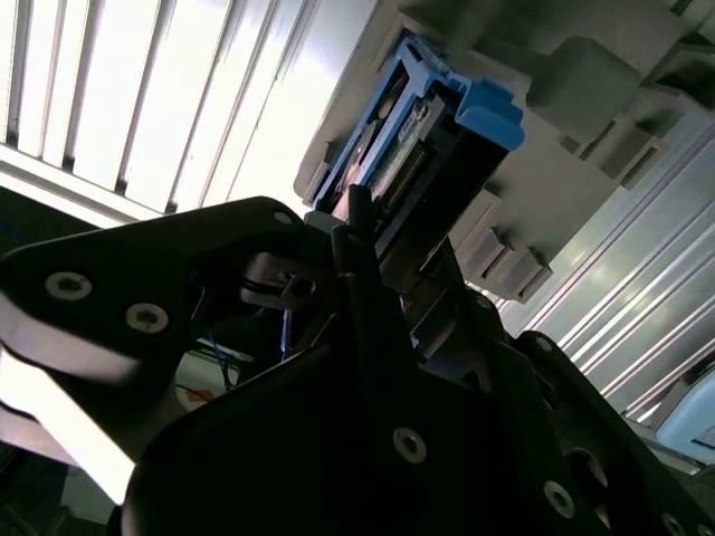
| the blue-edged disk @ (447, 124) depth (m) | 0.124 |
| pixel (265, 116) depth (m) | 0.306 |
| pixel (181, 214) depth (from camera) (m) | 0.096 |
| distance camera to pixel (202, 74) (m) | 0.293 |
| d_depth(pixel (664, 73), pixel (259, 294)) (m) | 0.160 |
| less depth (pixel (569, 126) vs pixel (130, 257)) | pixel (130, 257) |
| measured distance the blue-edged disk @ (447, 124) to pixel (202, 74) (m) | 0.229 |
